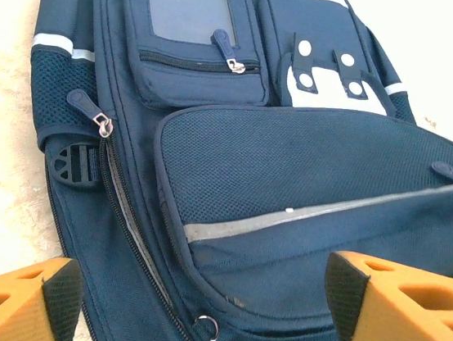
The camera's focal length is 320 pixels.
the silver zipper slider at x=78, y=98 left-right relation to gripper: left
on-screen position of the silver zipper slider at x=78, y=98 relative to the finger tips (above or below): above
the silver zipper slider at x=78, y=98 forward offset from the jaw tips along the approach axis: 5.6 inches
